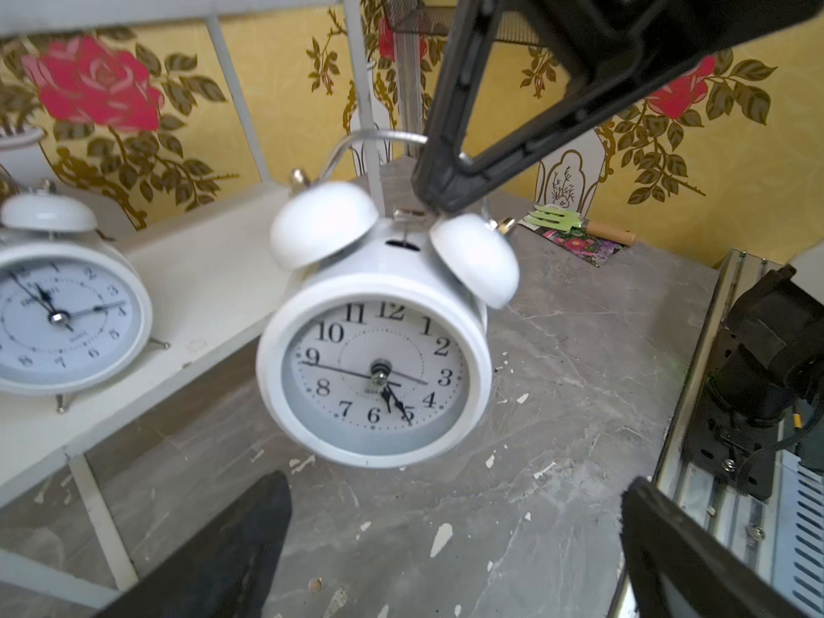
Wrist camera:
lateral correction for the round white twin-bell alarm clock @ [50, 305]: left
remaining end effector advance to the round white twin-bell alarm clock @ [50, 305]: 0.09 metres
